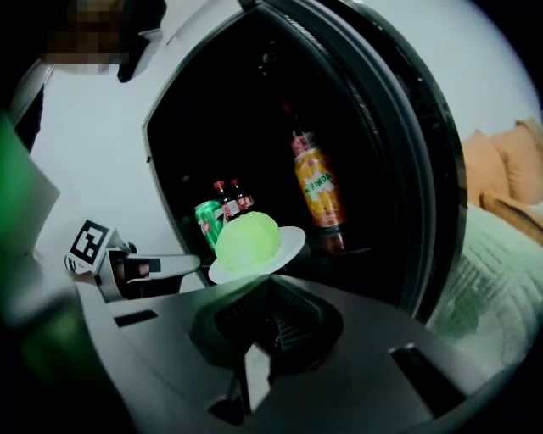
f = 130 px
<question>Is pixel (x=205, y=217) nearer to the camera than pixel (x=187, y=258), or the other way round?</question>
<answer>pixel (x=187, y=258)</answer>
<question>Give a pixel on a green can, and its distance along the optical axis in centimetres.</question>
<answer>(x=208, y=219), 24.5 centimetres</answer>
